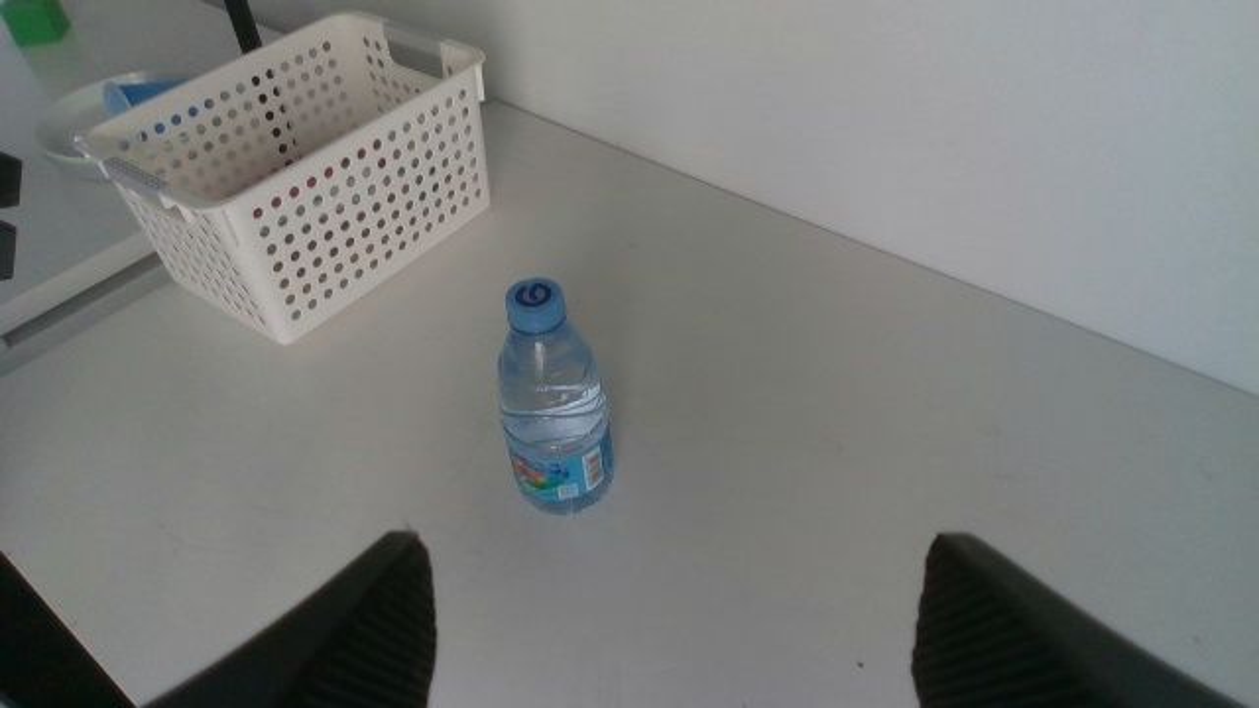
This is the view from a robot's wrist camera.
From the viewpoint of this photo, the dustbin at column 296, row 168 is 604 millimetres away.
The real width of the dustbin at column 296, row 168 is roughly 295 millimetres.
